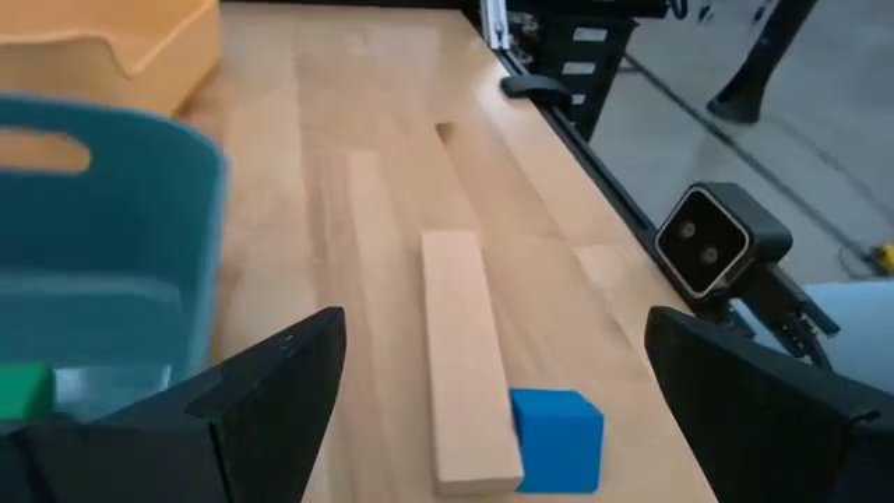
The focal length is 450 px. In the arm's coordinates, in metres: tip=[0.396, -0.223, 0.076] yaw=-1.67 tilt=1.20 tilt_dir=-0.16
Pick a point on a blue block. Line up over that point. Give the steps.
Blue block: pixel (555, 440)
Going straight down, the gripper lands at: (452, 455)
Error right in the image ≈ 0.037 m
Error up in the image ≈ 0.007 m
Image right, in the arm's axes = (cos(yaw), sin(yaw)) = (cos(-1.67), sin(-1.67)) = (-0.099, -0.995)
Image up, in the arm's axes = (-sin(yaw), cos(yaw)) = (0.995, -0.099)
Move = error right × image right + error up × image up = 0.037 × (-0.099, -0.995) + 0.007 × (0.995, -0.099) = (0.003, -0.038) m
Goal = tip + move = (0.396, -0.223) + (0.003, -0.038) = (0.399, -0.261) m
Length of the move = √(0.003² + (-0.038)²) = 0.038 m
Lined up already (within 0.02 m)? 0.038 ≥ 0.02, so no
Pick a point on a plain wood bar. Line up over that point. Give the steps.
Plain wood bar: pixel (464, 359)
Going straight down, the gripper lands at: (452, 455)
Error right in the image ≈ 0.005 m
Error up in the image ≈ 0.038 m
Image right, in the arm's axes = (cos(yaw), sin(yaw)) = (cos(-1.67), sin(-1.67)) = (-0.099, -0.995)
Image up, in the arm's axes = (-sin(yaw), cos(yaw)) = (0.995, -0.099)
Move = error right × image right + error up × image up = 0.005 × (-0.099, -0.995) + 0.038 × (0.995, -0.099) = (0.037, -0.009) m
Goal = tip + move = (0.396, -0.223) + (0.037, -0.009) = (0.433, -0.232) m
Length of the move = √(0.037² + (-0.009)²) = 0.038 m
Lined up already (within 0.02 m)? 0.038 ≥ 0.02, so no
